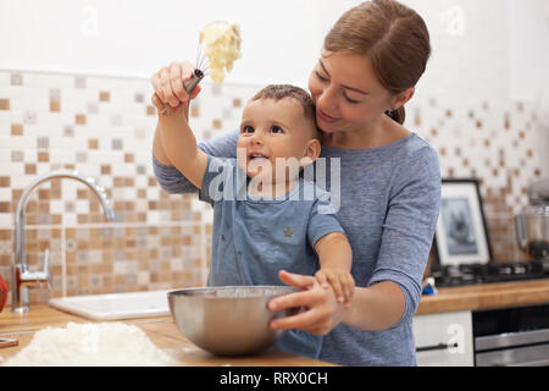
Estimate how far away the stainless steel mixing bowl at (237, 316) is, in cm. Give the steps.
Edges: (170, 312), (291, 312)
Actual size ≈ 15.5 cm
Size in pixels = 291 - 170 = 121 px
Focal length ≈ 640 px
Distance from the camera = focal length · actual size / size in pixels = 640 · 15.5 / 121 = 82.0 cm
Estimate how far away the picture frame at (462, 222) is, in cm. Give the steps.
Edges: (460, 178), (464, 264)
Actual size ≈ 36.9 cm
Size in pixels = √((464 - 460)² + (264 - 178)²) = 86 px
Distance from the camera = focal length · actual size / size in pixels = 640 · 36.9 / 86 = 274.6 cm
